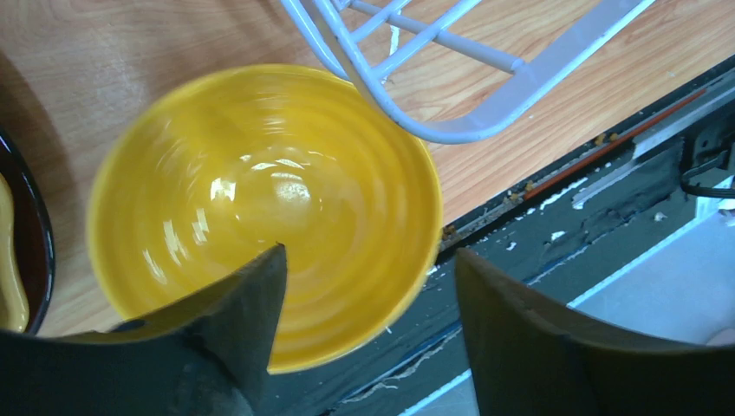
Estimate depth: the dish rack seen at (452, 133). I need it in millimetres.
69mm
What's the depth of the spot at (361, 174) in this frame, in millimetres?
181mm
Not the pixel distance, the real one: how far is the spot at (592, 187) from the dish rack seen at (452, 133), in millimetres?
253mm
